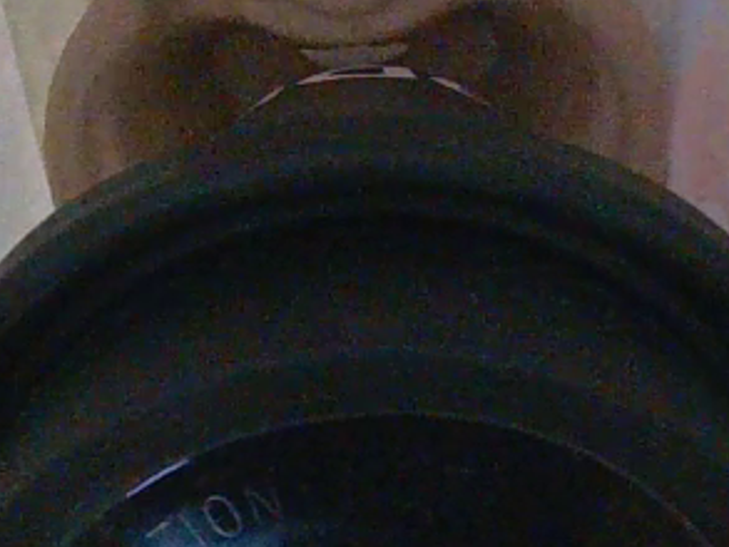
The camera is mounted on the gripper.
Measured from the camera, the closer of the point at column 78, row 123 and the point at column 613, row 513 is the point at column 613, row 513.
Looking through the camera, the point at column 516, row 197 is about 7.9 cm away.
In this photo, of the point at column 314, row 26 and the point at column 138, row 356, the one closer to the camera is the point at column 138, row 356.
From the viewpoint of this photo, the point at column 553, row 436 is 6.9 cm away.
The point at column 115, row 394 appears at a camera distance of 7.2 cm.
